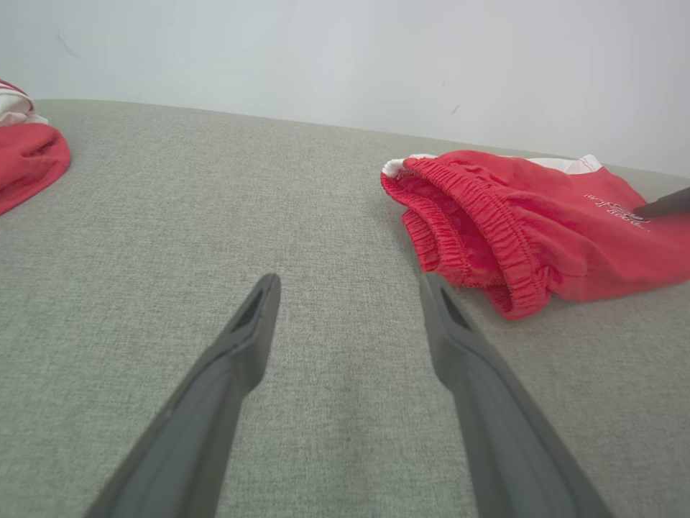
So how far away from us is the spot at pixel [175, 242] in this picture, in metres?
0.215 metres
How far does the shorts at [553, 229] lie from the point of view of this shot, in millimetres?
197 millimetres
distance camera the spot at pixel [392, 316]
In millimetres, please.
198 millimetres
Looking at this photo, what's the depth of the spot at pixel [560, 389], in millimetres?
184 millimetres
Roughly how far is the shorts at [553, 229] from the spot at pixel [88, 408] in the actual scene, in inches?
9.8 inches
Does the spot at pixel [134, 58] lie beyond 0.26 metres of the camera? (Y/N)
Y
